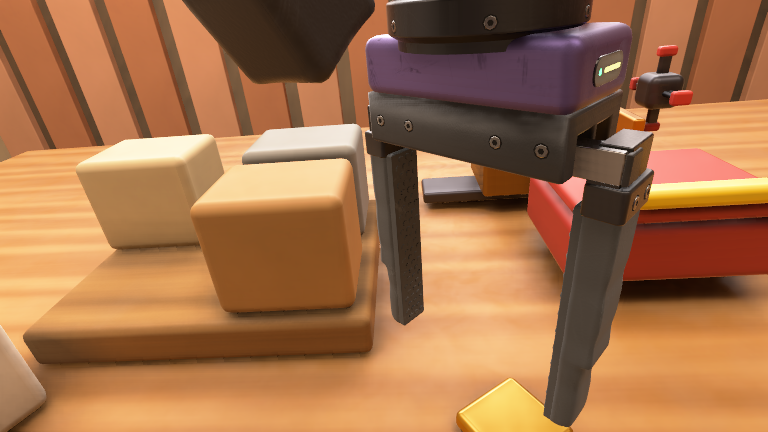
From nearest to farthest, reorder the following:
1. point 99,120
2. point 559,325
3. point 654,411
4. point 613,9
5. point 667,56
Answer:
point 559,325
point 654,411
point 667,56
point 613,9
point 99,120

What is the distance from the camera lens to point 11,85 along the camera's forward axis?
1459 millimetres

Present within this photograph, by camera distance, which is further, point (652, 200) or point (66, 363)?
point (66, 363)

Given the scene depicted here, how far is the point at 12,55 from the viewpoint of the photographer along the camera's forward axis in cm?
150.2

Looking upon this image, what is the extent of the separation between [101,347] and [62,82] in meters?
1.582

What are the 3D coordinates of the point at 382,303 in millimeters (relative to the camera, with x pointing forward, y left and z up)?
(349, 1, -75)

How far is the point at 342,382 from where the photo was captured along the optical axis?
0.919ft

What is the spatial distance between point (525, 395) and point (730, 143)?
60.1 centimetres

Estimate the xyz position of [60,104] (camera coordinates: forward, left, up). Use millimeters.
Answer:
(1486, 1174, 405)

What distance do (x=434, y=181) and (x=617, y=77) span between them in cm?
39.3

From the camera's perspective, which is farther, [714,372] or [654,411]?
[714,372]

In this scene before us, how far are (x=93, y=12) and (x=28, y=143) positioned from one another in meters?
0.601

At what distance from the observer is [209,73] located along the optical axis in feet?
4.664

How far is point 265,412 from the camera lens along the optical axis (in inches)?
10.39

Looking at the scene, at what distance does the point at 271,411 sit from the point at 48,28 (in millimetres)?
1817

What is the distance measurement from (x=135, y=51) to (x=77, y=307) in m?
1.382

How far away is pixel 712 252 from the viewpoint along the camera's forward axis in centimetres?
29.7

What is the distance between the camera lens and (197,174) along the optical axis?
37.7 cm

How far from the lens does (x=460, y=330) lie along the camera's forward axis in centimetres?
31.4

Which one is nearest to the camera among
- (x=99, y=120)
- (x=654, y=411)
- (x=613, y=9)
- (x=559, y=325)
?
(x=559, y=325)

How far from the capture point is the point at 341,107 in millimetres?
1475

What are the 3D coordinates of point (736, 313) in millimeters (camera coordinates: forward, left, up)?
(308, -265, -73)
